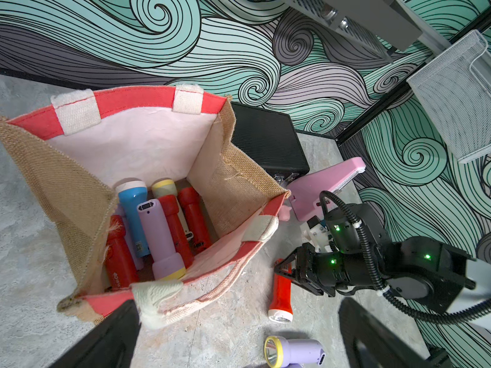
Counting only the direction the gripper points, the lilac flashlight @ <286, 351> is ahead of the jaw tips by 5.8 inches.
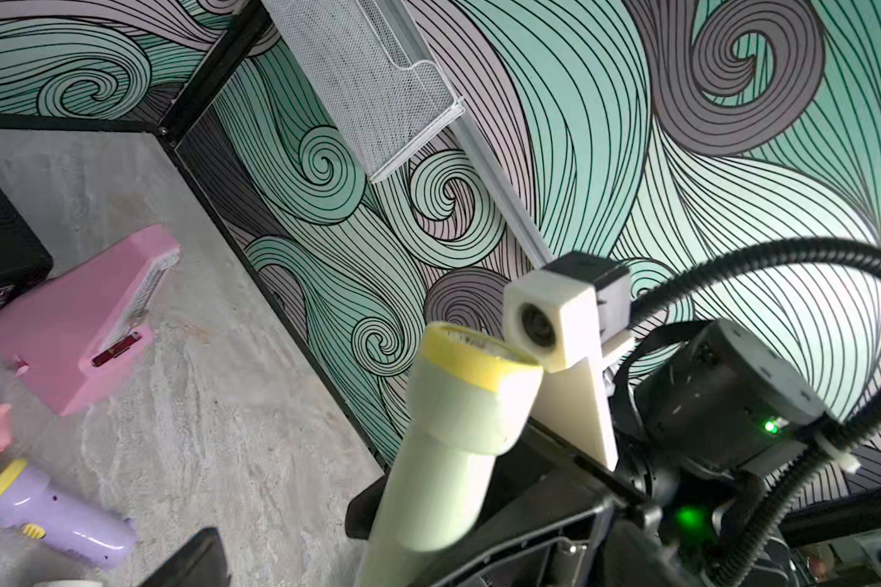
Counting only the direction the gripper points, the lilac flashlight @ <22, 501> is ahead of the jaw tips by 6.8 inches.
